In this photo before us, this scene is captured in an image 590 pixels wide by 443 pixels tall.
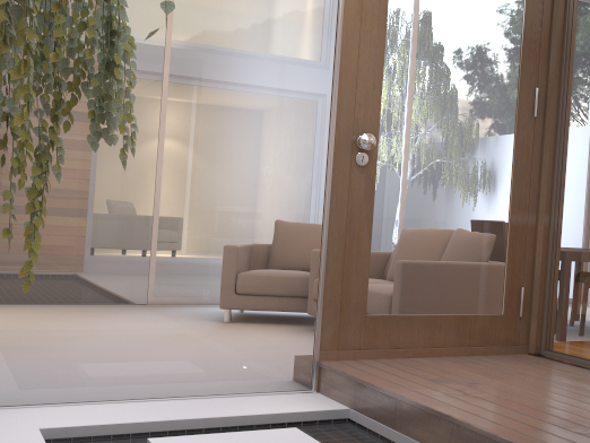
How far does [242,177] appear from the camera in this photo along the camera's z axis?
4186 mm

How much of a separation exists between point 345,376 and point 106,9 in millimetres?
2317

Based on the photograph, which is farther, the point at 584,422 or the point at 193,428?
the point at 193,428

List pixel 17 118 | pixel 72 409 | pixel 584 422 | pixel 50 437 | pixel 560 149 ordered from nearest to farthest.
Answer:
pixel 17 118 < pixel 584 422 < pixel 50 437 < pixel 72 409 < pixel 560 149

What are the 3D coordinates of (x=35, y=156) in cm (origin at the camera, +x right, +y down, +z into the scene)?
(-46, -12, 200)

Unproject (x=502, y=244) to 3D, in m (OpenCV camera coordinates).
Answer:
(0.99, 0.11, 4.58)

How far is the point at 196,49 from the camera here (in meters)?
4.12

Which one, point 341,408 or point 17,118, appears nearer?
point 17,118

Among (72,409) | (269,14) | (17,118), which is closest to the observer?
(17,118)

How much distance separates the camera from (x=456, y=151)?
4.49 m

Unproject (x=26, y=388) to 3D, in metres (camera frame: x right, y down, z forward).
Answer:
(-0.94, 0.62, 3.97)

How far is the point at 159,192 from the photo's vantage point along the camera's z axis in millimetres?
4092

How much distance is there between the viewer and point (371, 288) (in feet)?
14.4

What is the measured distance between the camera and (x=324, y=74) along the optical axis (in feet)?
14.1

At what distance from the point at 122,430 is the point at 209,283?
724 mm

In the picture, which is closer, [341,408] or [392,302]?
[341,408]

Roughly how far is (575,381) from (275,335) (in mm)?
1302

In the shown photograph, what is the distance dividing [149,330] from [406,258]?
1.12 meters

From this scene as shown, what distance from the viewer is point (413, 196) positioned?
4.43 m

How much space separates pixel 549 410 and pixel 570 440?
0.46 metres

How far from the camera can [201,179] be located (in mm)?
4137

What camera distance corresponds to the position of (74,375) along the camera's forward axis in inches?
158

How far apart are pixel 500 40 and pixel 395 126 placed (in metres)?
0.70
